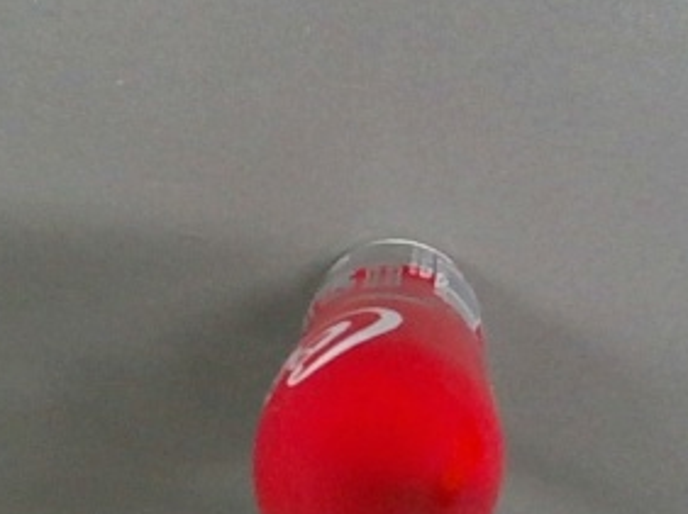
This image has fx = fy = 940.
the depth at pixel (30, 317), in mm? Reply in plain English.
From the lens, pixel (30, 317) is about 303 mm away.
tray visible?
No
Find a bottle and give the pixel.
(381, 451)
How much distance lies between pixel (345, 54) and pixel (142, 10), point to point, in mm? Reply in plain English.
The direct distance between pixel (345, 54) and pixel (142, 10) works out to 61 mm.
